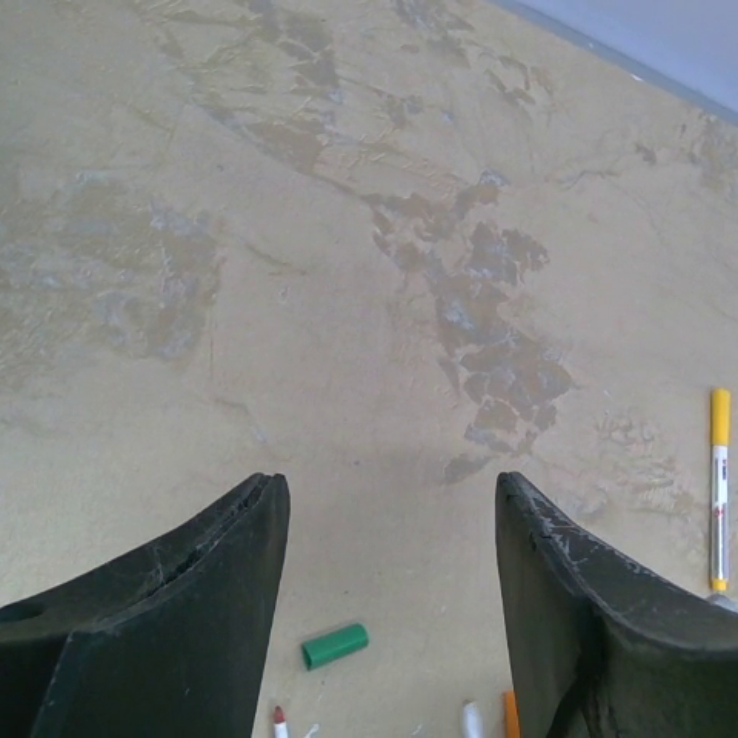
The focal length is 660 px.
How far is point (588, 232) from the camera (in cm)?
46.2
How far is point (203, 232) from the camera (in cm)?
32.8
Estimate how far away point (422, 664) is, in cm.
33.7
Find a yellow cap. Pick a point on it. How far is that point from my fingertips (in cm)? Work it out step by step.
Where the fingertips would meet: pixel (391, 483), depth: about 14.8 cm
Yellow cap: pixel (720, 398), depth: about 48.1 cm
Forward = object depth - fingertip depth = 48.1 - 14.8 = 33.3 cm
Right of the fingertips: about 22.3 cm
Down from the fingertips: about -0.7 cm
Straight-line distance = sqrt(forward^2 + right^2 + down^2) = sqrt(33.3^2 + 22.3^2 + (-0.7)^2) = 40.1 cm
